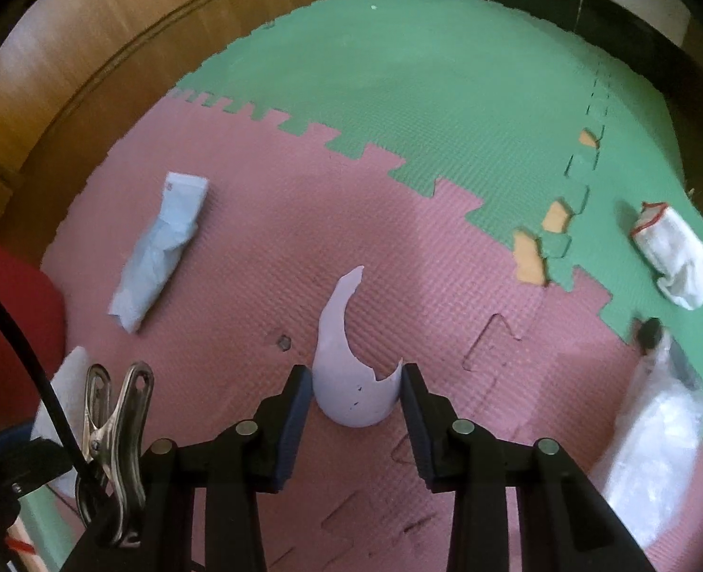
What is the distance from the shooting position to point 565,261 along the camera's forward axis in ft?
0.456

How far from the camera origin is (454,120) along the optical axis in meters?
0.188

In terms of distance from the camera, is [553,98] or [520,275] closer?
[520,275]

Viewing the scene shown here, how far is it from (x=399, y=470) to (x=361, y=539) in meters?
0.047

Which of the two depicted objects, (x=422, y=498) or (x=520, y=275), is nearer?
(x=422, y=498)

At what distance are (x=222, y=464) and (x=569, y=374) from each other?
0.162 m

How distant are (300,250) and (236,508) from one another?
0.142m

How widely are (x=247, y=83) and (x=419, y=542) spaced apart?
1.419 feet

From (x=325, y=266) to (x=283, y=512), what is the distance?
0.143m

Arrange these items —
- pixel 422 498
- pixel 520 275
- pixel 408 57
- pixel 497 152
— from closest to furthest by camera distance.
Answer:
pixel 422 498 < pixel 520 275 < pixel 497 152 < pixel 408 57

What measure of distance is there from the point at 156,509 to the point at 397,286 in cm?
14.2

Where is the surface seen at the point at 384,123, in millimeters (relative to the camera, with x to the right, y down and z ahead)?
(25, -124, 197)

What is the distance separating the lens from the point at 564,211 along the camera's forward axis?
0.489 ft

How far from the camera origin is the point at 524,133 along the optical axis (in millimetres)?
175

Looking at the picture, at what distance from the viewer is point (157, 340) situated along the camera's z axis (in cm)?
16.9

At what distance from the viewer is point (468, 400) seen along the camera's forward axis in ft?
0.417

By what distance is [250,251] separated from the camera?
177 mm

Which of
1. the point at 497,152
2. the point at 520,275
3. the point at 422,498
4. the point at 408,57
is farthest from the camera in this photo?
the point at 408,57

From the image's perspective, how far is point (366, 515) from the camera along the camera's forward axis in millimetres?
115

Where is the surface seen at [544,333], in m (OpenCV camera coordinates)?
(0.103, 0.024, 0.130)

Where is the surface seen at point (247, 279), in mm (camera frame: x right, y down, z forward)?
(-64, -4, 171)

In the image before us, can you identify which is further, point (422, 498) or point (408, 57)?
point (408, 57)

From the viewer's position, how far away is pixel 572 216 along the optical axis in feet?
0.482
